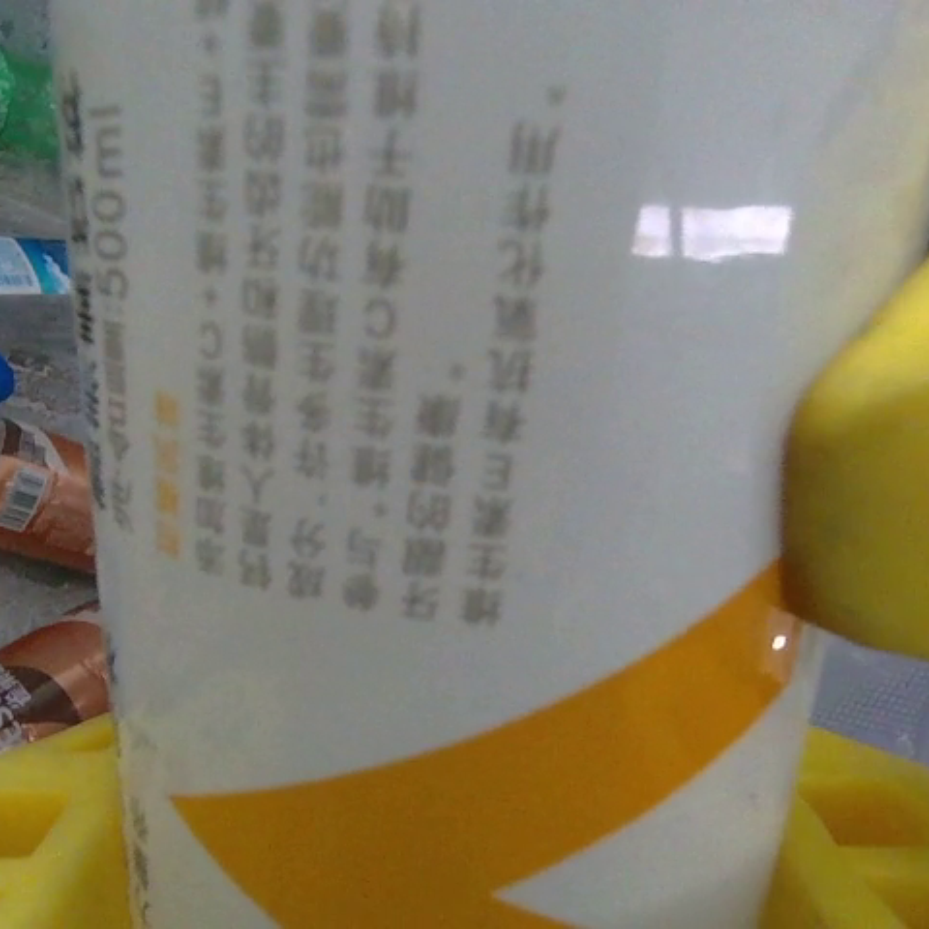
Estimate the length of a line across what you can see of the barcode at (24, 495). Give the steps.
True size ≈ 2.9 cm
Endpoints: (8, 529), (37, 470)
Size in pixels = sqrt((37 - 8)^2 + (529 - 470)^2) = 66 px
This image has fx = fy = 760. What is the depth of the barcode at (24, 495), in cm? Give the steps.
Distance = focal length * true size / size in pixels = 760 * 2.9 / 66 = 33.4 cm
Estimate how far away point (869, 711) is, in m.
0.314
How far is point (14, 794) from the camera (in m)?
0.066
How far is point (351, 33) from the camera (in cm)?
3.8
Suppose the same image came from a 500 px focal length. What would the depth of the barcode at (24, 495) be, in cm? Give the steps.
Distance = focal length * true size / size in pixels = 500 * 2.9 / 66 = 22.0 cm
